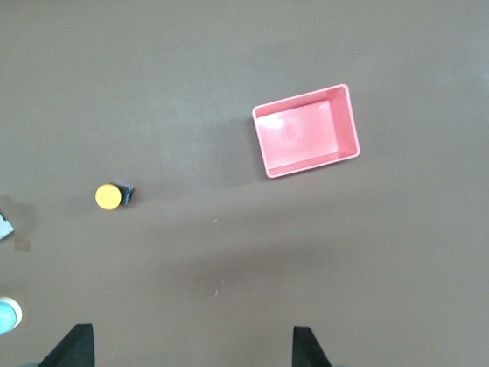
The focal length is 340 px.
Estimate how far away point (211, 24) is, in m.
0.549
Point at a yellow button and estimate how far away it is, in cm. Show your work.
Position in the image: (108, 194)
Endpoints: (95, 197), (122, 197)
Apparent size = 122 - 95 = 27 px
Real size ~ 4.0 cm
Depth = focal length * real size / apparent size = 340 * 4.0 / 27 = 50.4 cm
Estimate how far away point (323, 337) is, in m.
0.626
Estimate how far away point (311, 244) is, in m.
0.601
